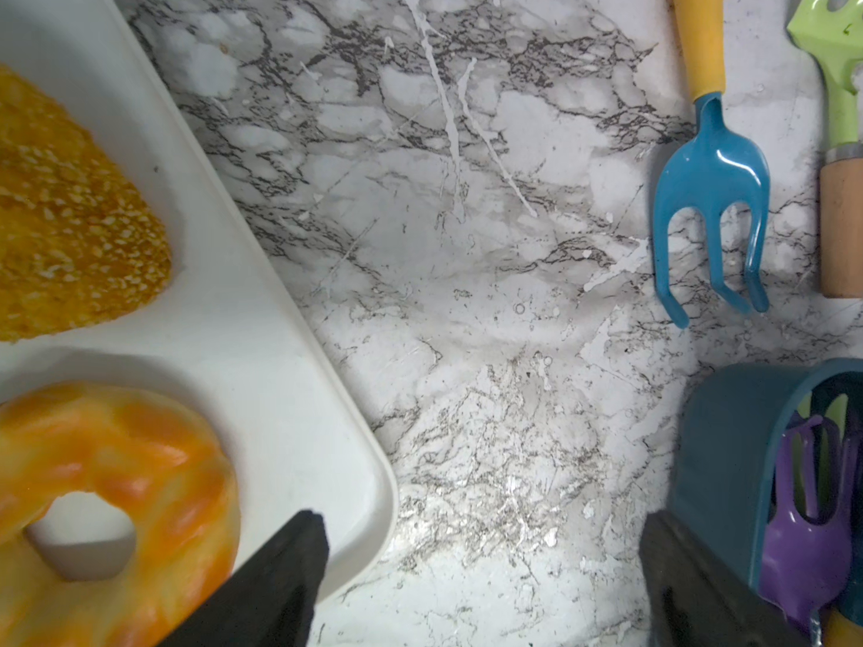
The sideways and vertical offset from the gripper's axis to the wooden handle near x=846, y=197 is 22.0 cm right and 3.6 cm up.
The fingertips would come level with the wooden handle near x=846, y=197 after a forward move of 17.4 cm.
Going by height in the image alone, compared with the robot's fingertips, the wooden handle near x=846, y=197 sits higher.
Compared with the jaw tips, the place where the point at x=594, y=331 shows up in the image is higher.
